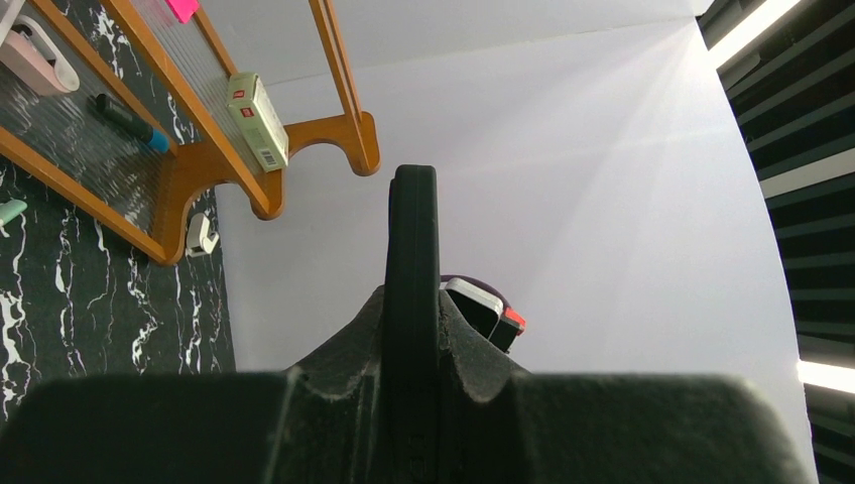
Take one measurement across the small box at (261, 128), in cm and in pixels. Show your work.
Physical size ≈ 12.3 cm
Endpoints: (234, 74), (281, 169)
Apparent size = √((281 - 234)² + (169 - 74)²) = 106 px
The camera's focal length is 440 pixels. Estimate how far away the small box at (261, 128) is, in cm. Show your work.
Depth = focal length · physical size / apparent size = 440 · 12.3 / 106 = 51.1 cm
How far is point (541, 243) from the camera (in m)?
0.770
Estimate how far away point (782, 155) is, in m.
2.196
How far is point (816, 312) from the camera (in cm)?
221.5
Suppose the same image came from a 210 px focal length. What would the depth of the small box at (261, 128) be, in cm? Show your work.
Depth = focal length · physical size / apparent size = 210 · 12.3 / 106 = 24.4 cm
